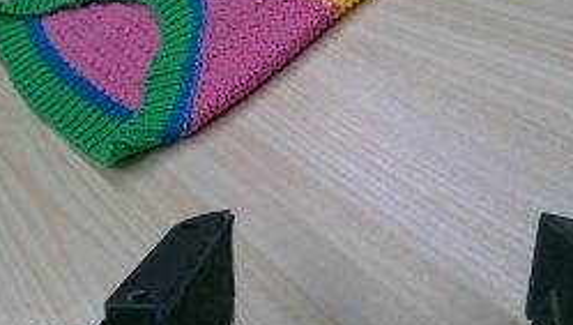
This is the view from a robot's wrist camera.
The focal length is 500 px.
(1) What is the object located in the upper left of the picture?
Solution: It is a multicoloured knitted item that resembles a garment.
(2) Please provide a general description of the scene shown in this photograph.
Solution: A colourful knitted item in pink, green and blue, with a little yellow, lies at the upper left on a pale surface with a wood-grain pattern. Two black gripper fingers are visible along the lower part of the image, and the surface between them is empty.
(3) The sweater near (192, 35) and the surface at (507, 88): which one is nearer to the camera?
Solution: The surface at (507, 88).
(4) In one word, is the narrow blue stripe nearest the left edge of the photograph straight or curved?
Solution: Curved
